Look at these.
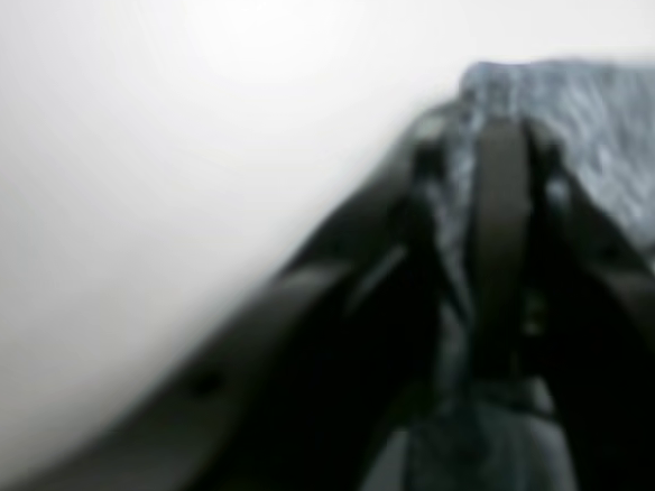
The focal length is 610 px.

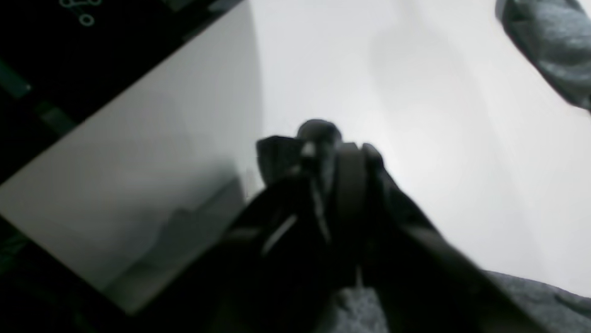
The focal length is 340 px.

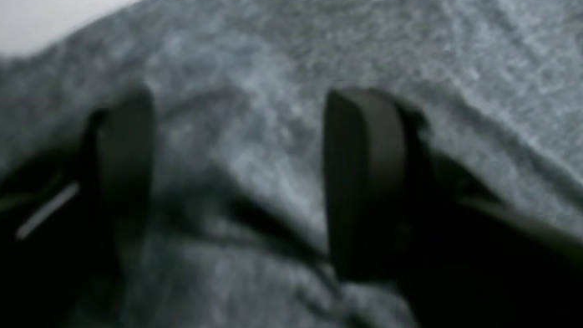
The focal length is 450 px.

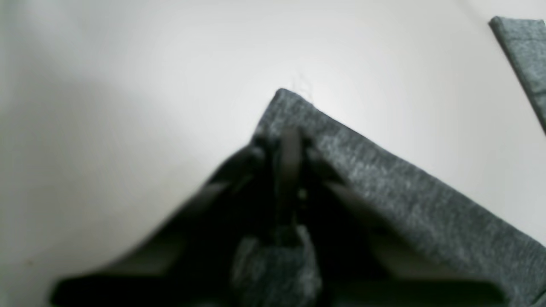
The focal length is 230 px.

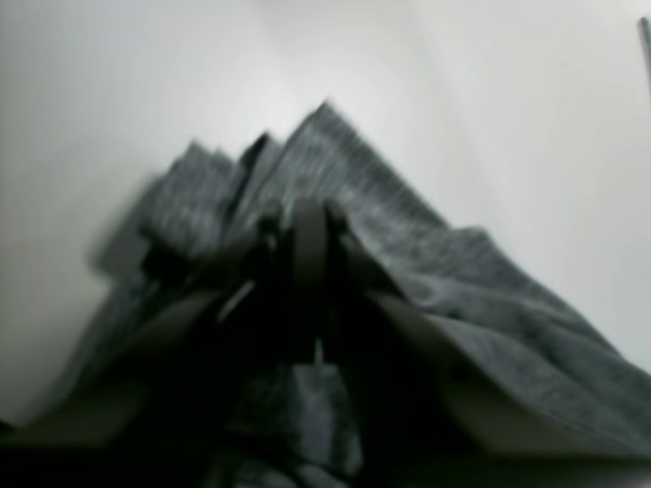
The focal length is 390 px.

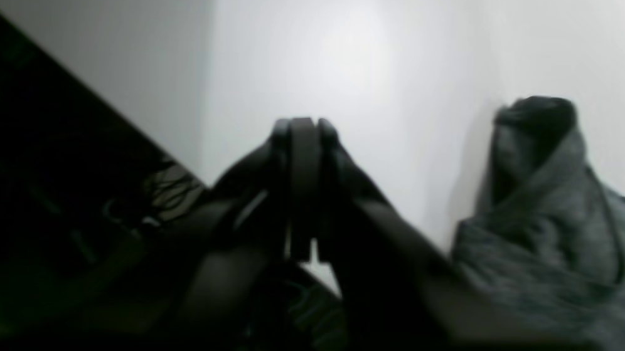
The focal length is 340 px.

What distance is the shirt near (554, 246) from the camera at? Approximately 271 mm.
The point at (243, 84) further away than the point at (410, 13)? No.
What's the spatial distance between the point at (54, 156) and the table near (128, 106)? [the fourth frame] Approximately 34 mm.
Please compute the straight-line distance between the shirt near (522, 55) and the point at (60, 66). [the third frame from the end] Approximately 256 mm.
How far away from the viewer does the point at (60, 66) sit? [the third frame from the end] Approximately 98 mm.
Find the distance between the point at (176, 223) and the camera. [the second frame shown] Approximately 217 mm.
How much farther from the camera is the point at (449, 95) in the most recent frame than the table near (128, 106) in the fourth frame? 165 mm.
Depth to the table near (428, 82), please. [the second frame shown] Approximately 283 mm.
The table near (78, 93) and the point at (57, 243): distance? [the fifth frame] Approximately 58 mm.
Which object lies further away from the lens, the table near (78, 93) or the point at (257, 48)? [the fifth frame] The point at (257, 48).
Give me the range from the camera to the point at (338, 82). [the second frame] Approximately 265 mm.
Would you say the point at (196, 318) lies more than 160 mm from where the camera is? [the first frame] No.
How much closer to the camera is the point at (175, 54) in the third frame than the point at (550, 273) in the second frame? 104 mm.
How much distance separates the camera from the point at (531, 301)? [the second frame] Approximately 241 mm.
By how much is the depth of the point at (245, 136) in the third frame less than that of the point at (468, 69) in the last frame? 107 mm.
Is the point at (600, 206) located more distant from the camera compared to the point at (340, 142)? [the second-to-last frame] Yes.
